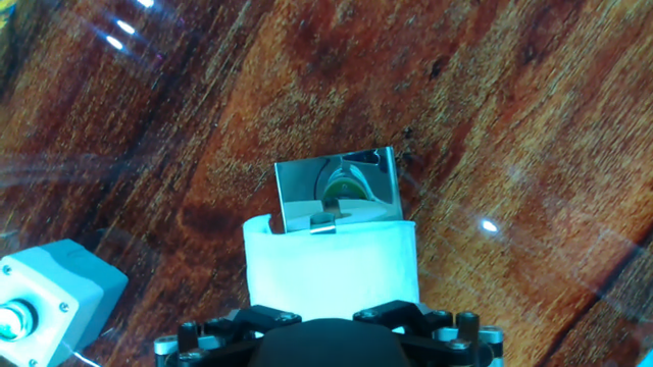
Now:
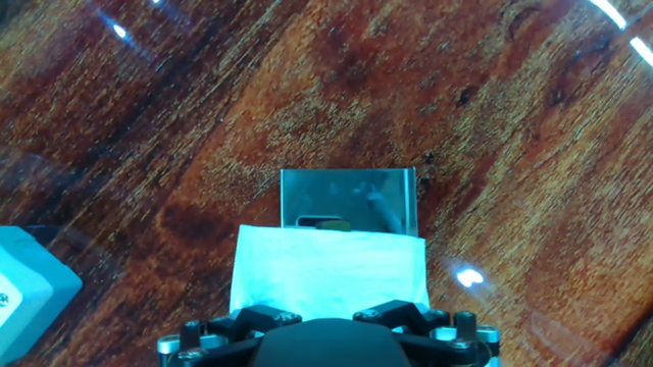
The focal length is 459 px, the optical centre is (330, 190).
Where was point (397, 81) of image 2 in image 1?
[369, 63]
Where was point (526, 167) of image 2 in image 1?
[503, 129]
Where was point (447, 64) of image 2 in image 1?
[416, 39]
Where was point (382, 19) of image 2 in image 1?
[347, 4]
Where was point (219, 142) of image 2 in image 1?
[217, 145]
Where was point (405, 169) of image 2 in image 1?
[387, 147]
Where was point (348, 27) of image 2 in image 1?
[316, 17]
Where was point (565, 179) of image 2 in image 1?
[543, 135]
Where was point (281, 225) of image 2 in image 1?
[281, 213]
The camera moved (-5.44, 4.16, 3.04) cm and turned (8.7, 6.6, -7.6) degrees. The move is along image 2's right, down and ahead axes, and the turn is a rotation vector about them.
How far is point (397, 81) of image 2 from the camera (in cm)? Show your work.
In image 1: (369, 63)
Lens distortion: small
With the camera's turn undone = (369, 63) rotated by (-8.7, -6.6, 7.6) degrees = (327, 138)
Shift in x = 327 - 397 = -70 px
Pixels from centre = 327 - 330 = -3 px
Depth = (focal length * move right - pixels from centre * move ahead) / shift = (459 * (-5.44) - (-3) * 3.04) / (-70) = (-2496.96 - (-9.12)) / (-70) = -2487.84 / (-70) = 35.5 cm
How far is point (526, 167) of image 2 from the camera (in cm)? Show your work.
In image 1: (503, 129)
Lens distortion: small
With the camera's turn undone = (503, 129) rotated by (-8.7, -6.6, 7.6) degrees = (446, 219)
Shift in x = 446 - 526 = -80 px
Pixels from centre = 446 - 330 = 116 px
Depth = (focal length * move right - pixels from centre * move ahead) / shift = (459 * (-5.44) - 116 * 3.04) / (-80) = (-2496.96 - 352.64) / (-80) = -2849.6 / (-80) = 35.6 cm
